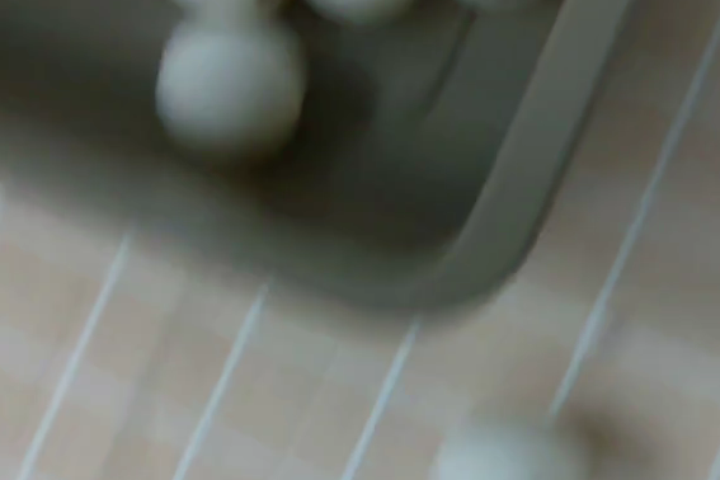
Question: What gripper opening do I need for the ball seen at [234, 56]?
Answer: I'd put it at 4.2 cm.

